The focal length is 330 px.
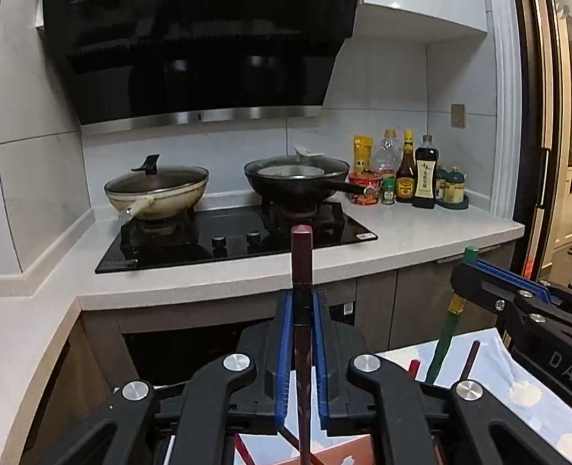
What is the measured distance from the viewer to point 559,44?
0.626m

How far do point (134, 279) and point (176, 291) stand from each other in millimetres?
120

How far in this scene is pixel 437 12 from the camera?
791 millimetres

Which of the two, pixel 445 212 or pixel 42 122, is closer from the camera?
pixel 42 122

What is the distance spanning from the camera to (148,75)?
0.895 m

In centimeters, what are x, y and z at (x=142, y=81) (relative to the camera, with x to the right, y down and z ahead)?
(-46.3, -47.0, 90.6)

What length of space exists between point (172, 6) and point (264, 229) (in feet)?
2.240

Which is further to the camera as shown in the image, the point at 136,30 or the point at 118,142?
the point at 118,142

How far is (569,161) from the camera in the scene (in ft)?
6.580

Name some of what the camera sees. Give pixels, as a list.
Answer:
- maroon chopstick (301, 271)

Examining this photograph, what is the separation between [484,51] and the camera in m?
0.902

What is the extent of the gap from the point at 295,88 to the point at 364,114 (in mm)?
351

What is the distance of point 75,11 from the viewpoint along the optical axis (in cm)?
58.8

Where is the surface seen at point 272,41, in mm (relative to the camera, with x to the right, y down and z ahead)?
(-45, -555, 850)

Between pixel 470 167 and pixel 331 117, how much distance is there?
58.0 centimetres

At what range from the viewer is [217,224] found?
102.9cm

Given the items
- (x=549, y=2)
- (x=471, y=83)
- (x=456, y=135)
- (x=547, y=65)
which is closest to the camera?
(x=549, y=2)

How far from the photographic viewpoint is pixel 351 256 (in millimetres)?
797
